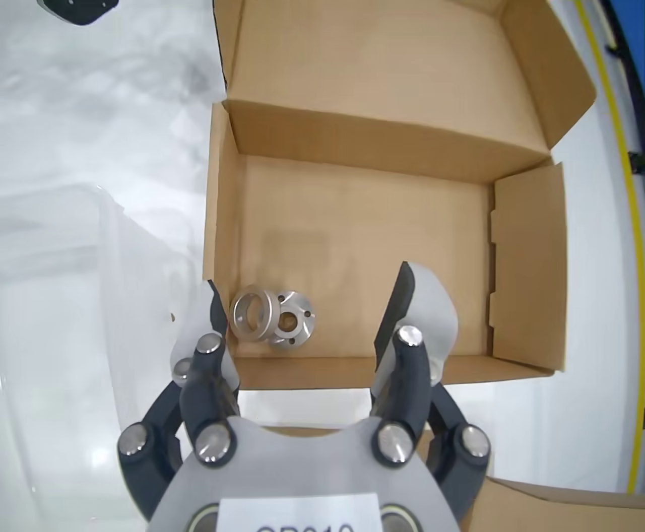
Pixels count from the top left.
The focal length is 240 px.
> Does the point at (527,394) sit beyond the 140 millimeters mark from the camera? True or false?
True
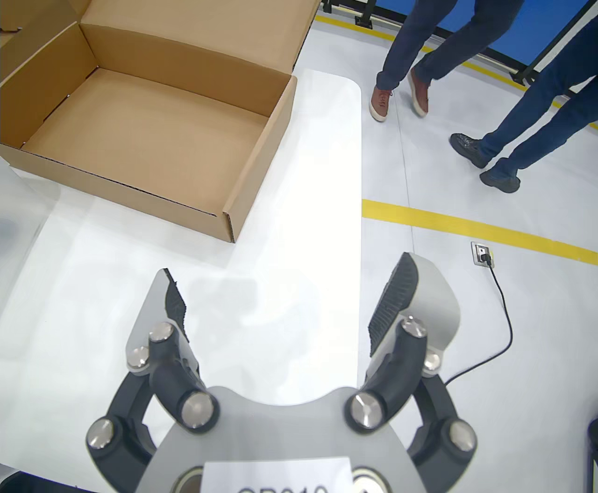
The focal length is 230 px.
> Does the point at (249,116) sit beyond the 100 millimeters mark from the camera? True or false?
True
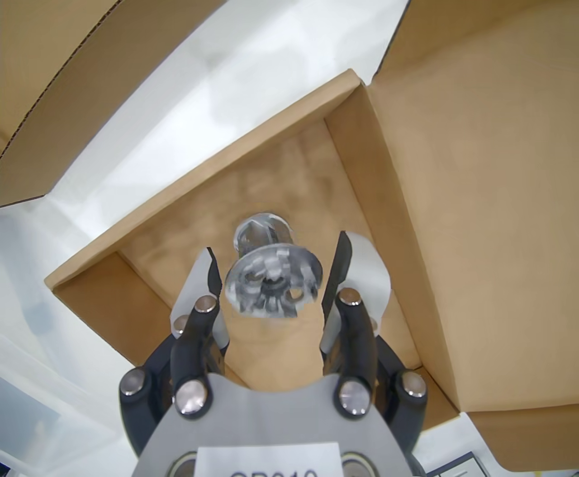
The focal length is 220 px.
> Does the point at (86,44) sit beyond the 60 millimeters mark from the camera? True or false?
True
